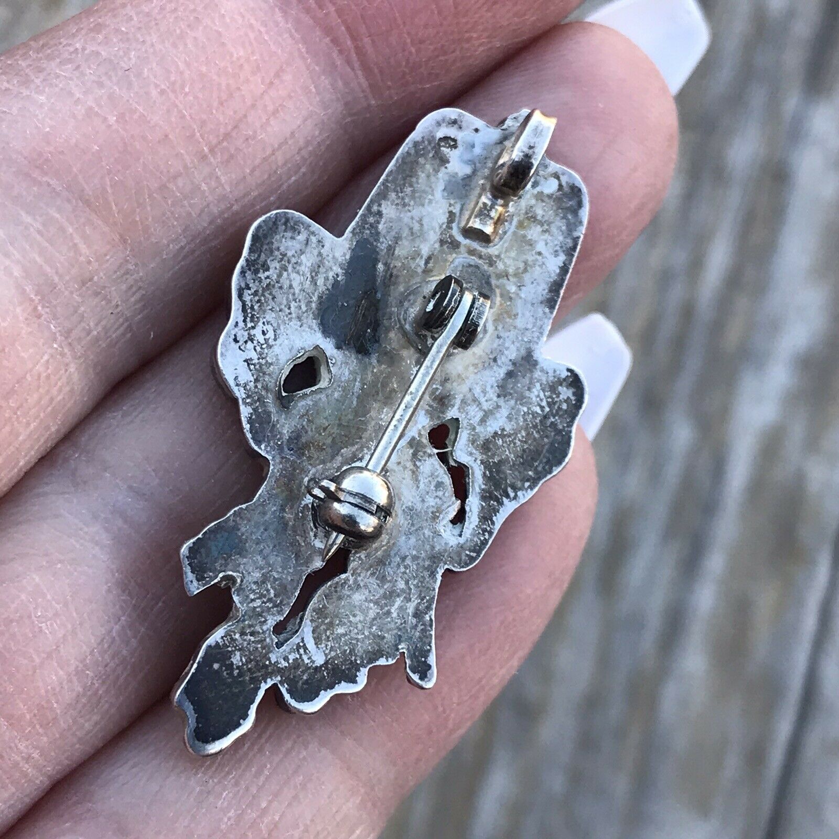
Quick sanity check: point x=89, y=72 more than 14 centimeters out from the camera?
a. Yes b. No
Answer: b
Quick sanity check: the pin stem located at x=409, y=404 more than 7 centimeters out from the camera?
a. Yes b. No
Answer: a
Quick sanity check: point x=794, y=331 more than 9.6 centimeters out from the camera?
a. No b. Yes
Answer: b
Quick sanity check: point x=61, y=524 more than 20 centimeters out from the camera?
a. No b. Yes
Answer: a
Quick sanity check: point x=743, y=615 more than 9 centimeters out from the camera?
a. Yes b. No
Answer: a
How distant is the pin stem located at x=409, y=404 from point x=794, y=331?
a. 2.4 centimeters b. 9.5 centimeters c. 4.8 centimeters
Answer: c
